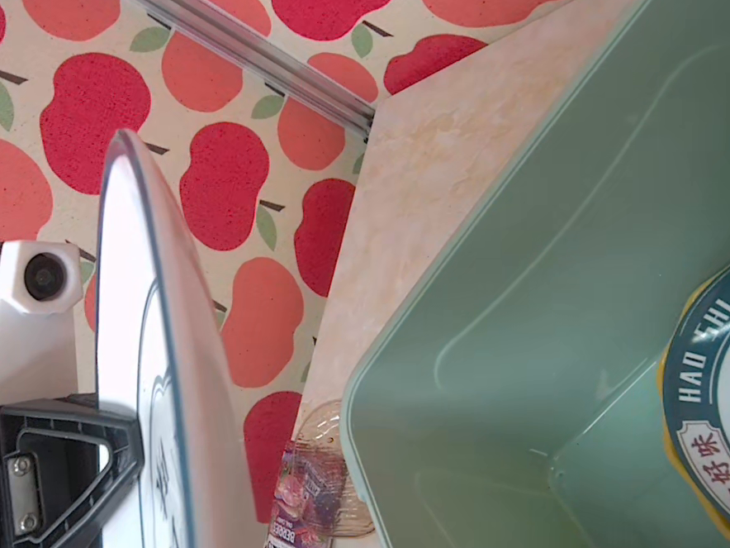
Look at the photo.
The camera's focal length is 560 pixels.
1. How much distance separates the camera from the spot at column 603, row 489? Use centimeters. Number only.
45.1
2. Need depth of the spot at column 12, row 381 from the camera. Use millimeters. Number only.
224
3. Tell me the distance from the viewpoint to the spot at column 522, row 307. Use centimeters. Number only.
39.9
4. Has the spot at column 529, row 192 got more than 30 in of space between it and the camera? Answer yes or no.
no
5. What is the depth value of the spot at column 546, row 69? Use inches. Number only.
25.6
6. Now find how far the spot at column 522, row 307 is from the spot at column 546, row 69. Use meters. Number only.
0.349
